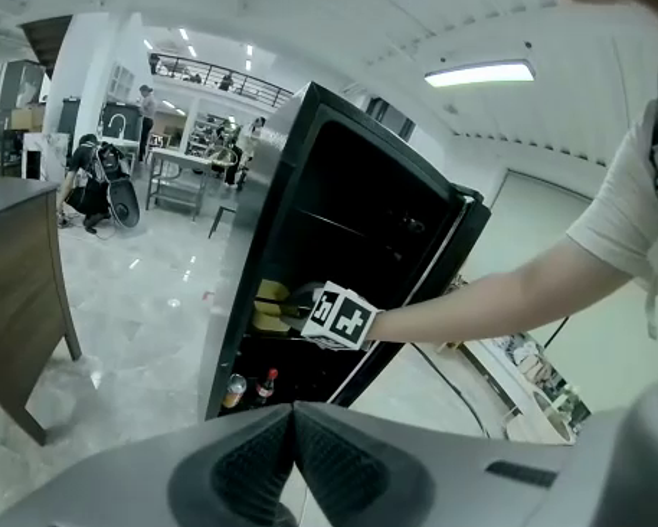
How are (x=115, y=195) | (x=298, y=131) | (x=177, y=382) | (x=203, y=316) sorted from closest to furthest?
(x=298, y=131) < (x=177, y=382) < (x=203, y=316) < (x=115, y=195)

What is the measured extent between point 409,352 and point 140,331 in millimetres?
2170

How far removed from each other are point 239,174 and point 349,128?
12.943 feet

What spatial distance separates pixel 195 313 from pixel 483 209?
1435 mm

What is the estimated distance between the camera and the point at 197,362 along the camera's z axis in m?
0.887

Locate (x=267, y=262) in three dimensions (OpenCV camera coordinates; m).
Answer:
(-0.095, -0.002, 0.325)

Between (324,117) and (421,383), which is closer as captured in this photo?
(324,117)

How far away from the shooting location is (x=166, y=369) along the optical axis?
760 millimetres

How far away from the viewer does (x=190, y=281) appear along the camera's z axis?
142.5 cm

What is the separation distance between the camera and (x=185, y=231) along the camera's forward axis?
6.946 feet

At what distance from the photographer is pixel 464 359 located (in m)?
2.472

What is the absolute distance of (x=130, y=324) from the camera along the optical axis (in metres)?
0.844

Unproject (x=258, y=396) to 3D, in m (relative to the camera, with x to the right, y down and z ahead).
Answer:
(-0.229, 0.450, 0.620)

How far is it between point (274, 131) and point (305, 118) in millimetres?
105

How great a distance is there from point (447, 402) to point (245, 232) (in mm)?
2035

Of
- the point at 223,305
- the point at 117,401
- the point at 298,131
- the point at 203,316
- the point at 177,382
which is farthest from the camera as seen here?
the point at 203,316

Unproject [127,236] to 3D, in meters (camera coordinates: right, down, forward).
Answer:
(-1.840, -0.319, 1.517)

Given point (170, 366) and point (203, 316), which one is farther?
point (203, 316)

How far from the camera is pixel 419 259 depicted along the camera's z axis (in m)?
0.478

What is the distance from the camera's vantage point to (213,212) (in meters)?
3.001

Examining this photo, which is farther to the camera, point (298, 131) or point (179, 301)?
point (179, 301)

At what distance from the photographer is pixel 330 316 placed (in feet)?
0.935

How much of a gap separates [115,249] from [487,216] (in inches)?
87.46
